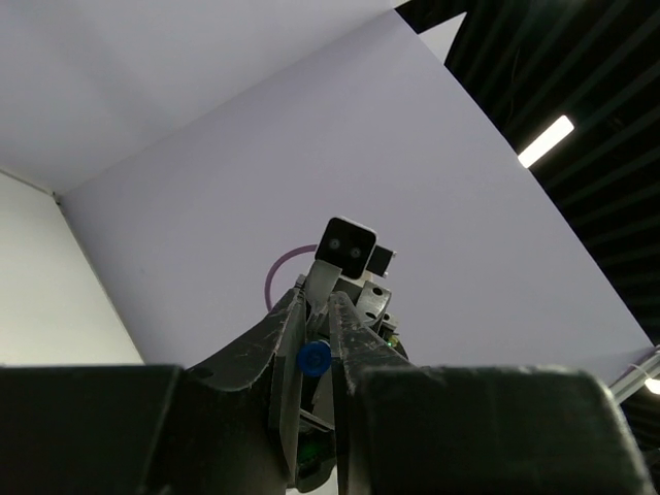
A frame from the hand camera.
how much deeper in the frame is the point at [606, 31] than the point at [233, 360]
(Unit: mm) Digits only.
2451
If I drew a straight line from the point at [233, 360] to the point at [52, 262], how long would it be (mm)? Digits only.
772
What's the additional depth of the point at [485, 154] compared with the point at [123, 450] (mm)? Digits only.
898
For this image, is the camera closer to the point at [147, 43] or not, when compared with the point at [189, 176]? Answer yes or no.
Yes.
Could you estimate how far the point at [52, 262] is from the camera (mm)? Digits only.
695
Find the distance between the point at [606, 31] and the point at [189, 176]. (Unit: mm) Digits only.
2892
